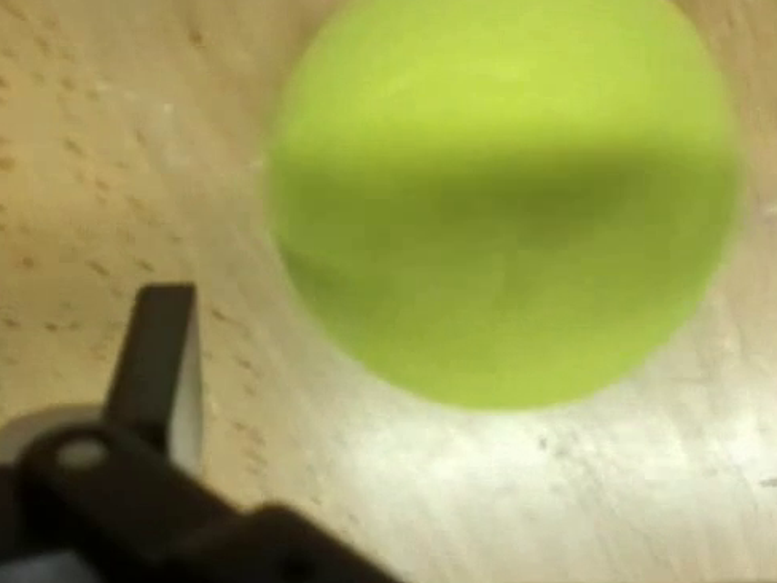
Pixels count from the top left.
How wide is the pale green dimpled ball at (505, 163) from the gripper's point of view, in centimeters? 5.8 cm
